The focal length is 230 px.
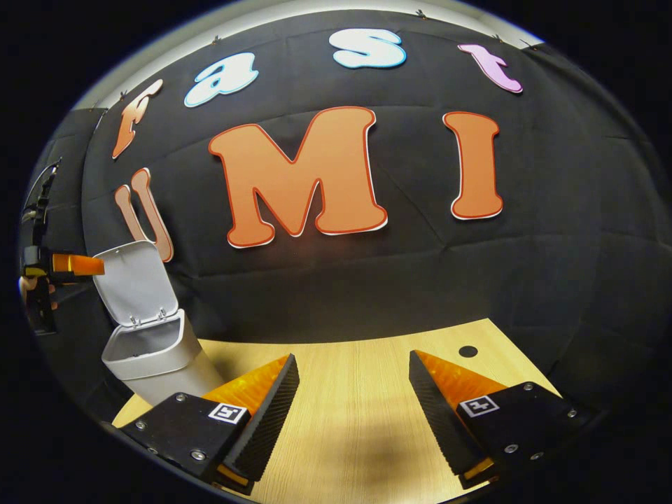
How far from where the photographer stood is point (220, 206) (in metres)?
0.507

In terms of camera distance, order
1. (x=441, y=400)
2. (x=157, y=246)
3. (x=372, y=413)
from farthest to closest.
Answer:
(x=157, y=246) → (x=372, y=413) → (x=441, y=400)

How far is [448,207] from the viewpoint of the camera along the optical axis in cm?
50.3

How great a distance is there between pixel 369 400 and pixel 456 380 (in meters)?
0.463

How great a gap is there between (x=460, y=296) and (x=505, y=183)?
1.304 ft

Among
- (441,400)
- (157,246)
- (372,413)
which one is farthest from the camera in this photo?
(157,246)

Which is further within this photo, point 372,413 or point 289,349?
point 289,349

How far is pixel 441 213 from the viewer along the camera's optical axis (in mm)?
510

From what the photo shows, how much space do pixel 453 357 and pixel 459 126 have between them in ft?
2.274

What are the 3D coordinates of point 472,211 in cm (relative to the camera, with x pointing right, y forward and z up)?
(34.8, 50.2, 12.0)

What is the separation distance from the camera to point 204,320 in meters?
0.652

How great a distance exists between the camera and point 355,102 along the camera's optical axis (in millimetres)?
415

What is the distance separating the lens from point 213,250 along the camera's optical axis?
55.2 cm

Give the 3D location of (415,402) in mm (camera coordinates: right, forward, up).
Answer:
(178, 392, -388)

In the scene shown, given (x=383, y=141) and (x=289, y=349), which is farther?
(x=289, y=349)

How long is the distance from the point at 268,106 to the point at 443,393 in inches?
23.72

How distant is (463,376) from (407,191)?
475mm

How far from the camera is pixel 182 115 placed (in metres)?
0.404

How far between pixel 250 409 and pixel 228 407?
0.012m

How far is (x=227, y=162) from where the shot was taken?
1.508 feet

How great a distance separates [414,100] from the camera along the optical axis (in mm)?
407

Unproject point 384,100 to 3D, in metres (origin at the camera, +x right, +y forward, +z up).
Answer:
(0.108, 0.411, 0.401)
